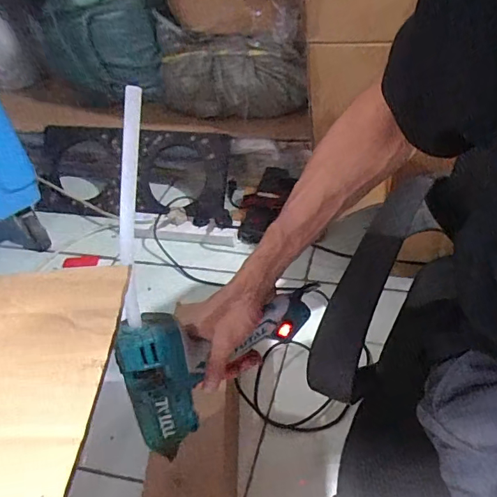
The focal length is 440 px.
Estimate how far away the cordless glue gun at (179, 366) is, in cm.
46.2
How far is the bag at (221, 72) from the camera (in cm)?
102.9
